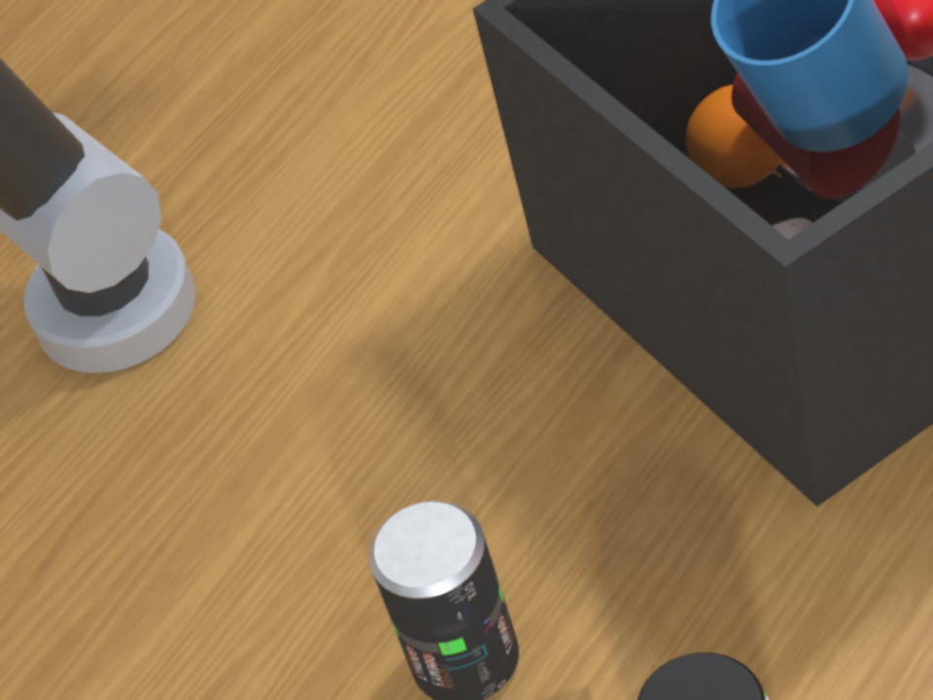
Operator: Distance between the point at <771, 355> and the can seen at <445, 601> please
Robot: around 0.24 m
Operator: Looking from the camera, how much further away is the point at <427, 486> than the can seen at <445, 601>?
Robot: around 0.20 m
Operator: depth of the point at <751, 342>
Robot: around 1.35 m
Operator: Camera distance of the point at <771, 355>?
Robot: around 1.34 m
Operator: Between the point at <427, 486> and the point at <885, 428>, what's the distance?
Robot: around 0.29 m
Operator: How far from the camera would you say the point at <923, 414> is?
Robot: around 1.42 m
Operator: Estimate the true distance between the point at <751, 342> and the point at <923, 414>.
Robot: around 0.14 m
